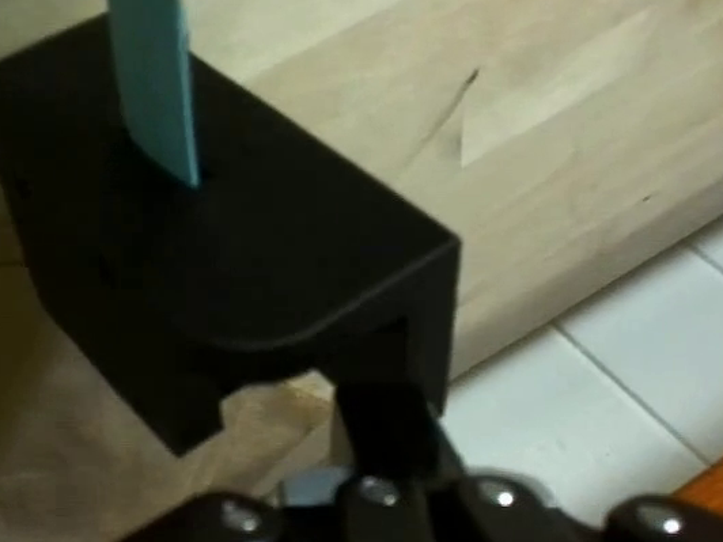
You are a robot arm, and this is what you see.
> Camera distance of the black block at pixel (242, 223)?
Approximately 15.1 centimeters.
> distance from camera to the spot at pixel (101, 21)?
Approximately 19.5 centimeters.
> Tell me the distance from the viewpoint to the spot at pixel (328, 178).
Approximately 15.8 centimeters.
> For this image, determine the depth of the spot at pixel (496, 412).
Approximately 44.2 centimeters.
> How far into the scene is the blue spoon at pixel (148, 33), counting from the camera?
Approximately 13.8 centimeters.
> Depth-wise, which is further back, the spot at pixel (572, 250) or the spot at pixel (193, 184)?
The spot at pixel (572, 250).
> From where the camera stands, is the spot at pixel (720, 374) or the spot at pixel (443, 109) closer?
The spot at pixel (443, 109).
